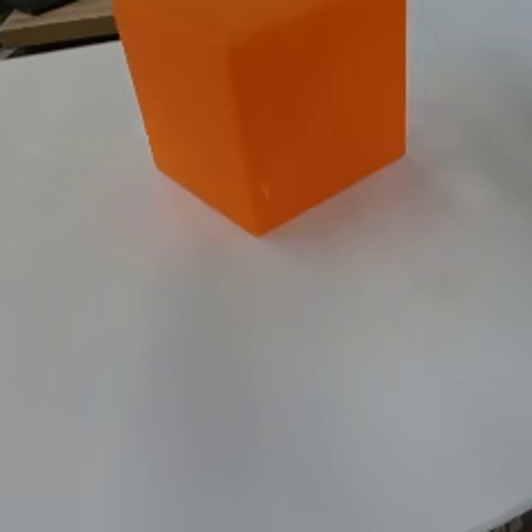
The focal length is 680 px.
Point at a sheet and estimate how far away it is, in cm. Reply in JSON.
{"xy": [197, 373], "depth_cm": 13.1}
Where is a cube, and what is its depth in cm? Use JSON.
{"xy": [267, 98], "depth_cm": 14.4}
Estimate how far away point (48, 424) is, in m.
0.126
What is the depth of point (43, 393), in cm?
13.2
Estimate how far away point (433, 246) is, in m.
0.149
